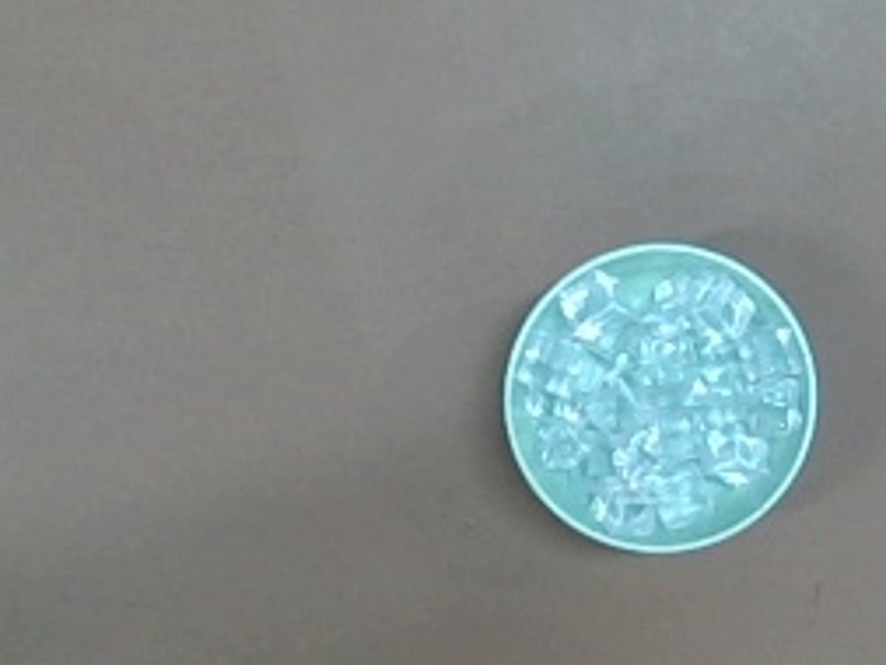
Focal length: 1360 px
- How wide is the green bowl from the gripper's point of view?
(A) 134 millimeters
(B) 68 millimeters
- A
